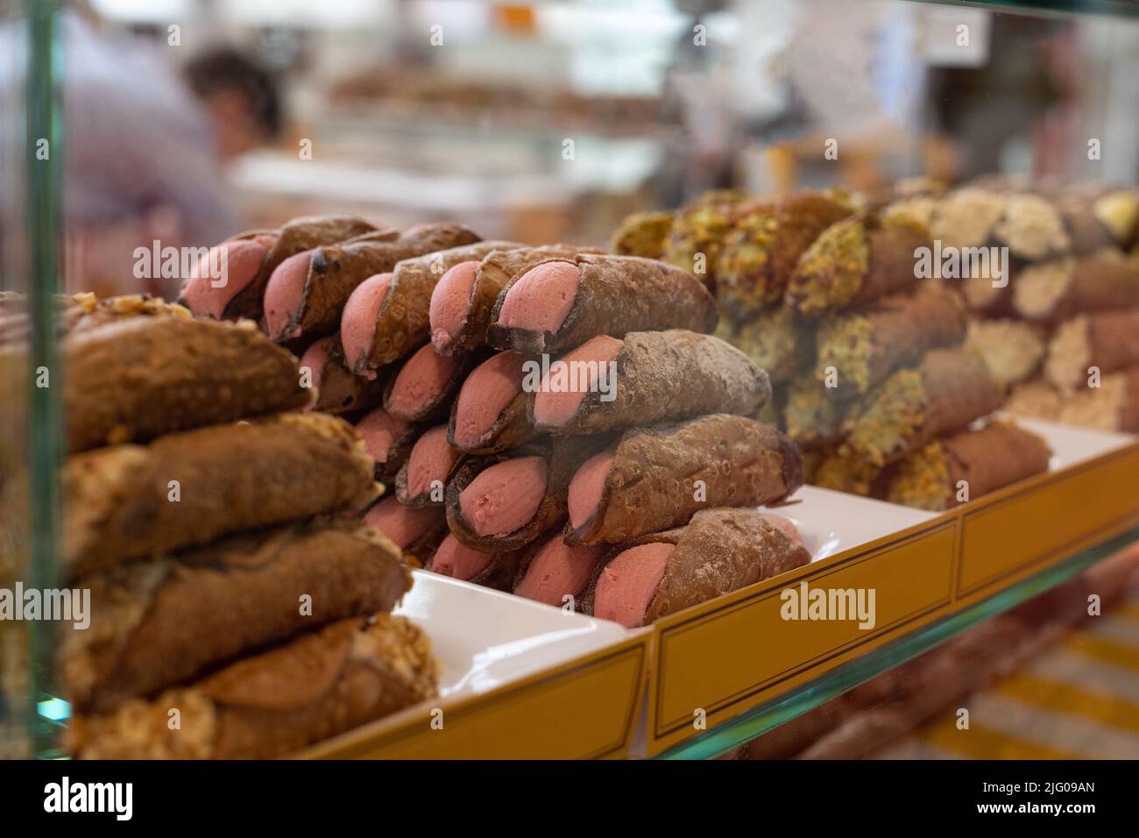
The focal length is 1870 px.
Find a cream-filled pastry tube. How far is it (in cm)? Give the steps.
Position in the image: (678, 476)
Opposite edges: (569, 505), (794, 446)
Span in the image = √((794 - 569)² + (505 - 446)²) = 233 px
True span ≈ 9.8 cm
Distance = focal length × true span / span in the image = 1870 × 9.8 / 233 = 78.7 cm
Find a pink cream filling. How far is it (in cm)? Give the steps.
Position in the image: (363, 317)
Opposite edges: (349, 368), (377, 273)
Span in the image = √((377 - 349)² + (368 - 273)²) = 99 px
True span ≈ 4.2 cm
Distance = focal length × true span / span in the image = 1870 × 4.2 / 99 = 79.3 cm
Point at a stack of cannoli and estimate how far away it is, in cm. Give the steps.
Position in the image: (555, 421)
Opposite edges: (268, 288), (805, 553)
Span in the image = √((805 - 268)² + (553 - 288)²) = 599 px
True span ≈ 25.1 cm
Distance = focal length × true span / span in the image = 1870 × 25.1 / 599 = 78.4 cm
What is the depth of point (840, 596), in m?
0.809
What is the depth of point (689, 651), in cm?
72.4
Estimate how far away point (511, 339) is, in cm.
76.3
